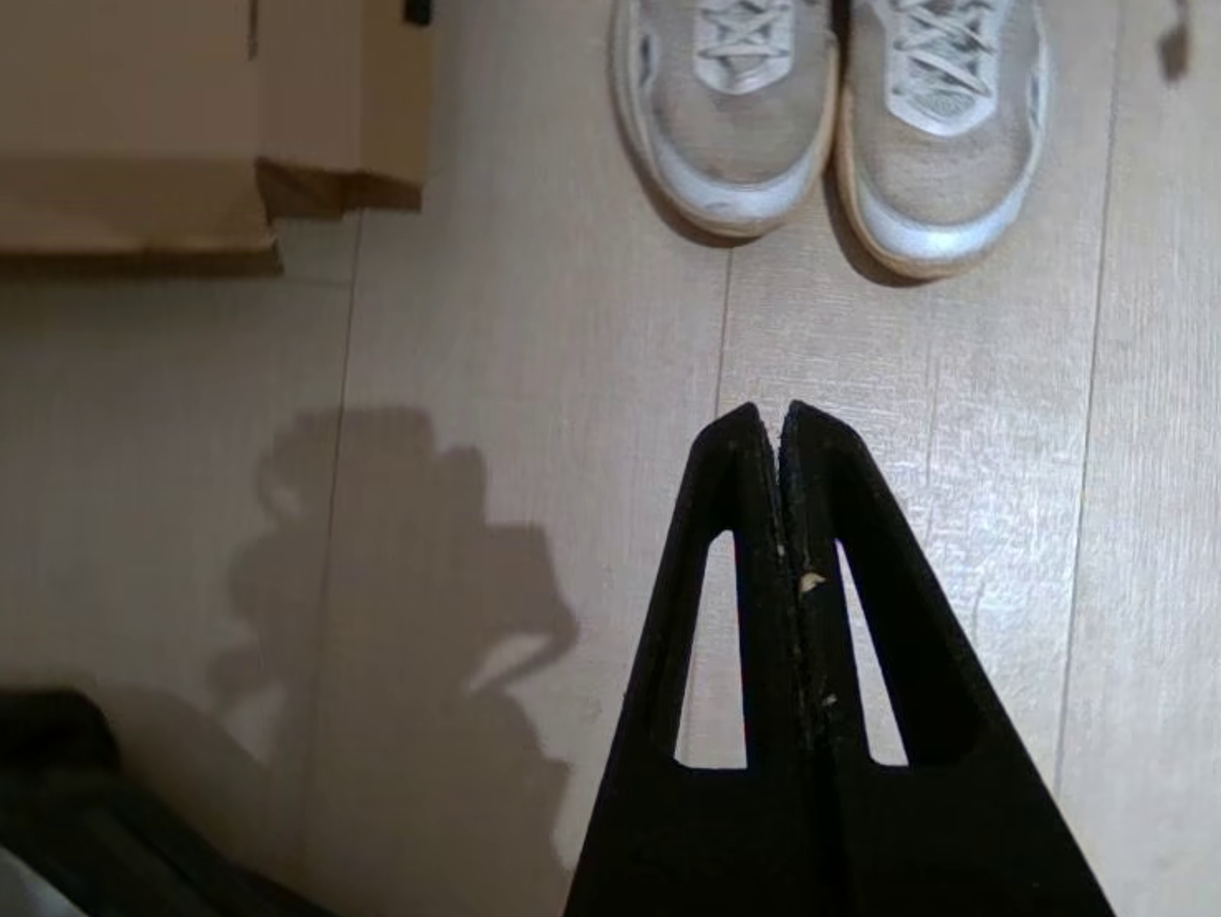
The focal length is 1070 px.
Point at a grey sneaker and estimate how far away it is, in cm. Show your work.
Location: (722, 43)
Opposite edges: (611, 56), (836, 56)
Span in pixels = 836 − 611 = 225 px
True span ≈ 12.0 cm
Depth = focal length × true span ÷ span in pixels = 1070 × 12.0 ÷ 225 = 57.1 cm
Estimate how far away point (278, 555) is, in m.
0.59
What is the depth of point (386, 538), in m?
0.59
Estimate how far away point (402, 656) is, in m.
0.59
